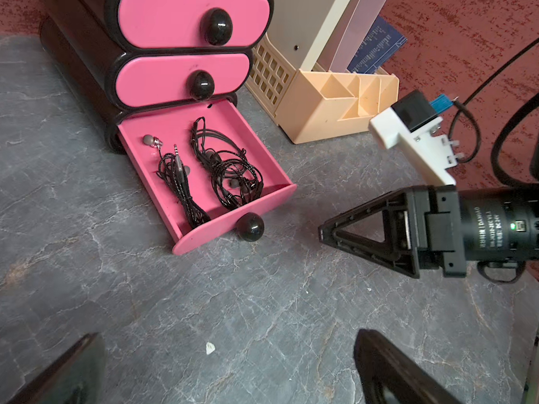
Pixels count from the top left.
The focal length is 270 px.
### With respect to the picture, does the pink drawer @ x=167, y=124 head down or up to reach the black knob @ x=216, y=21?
Up.

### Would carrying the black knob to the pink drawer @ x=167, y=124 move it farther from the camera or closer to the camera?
Farther.

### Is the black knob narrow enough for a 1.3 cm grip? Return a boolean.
False

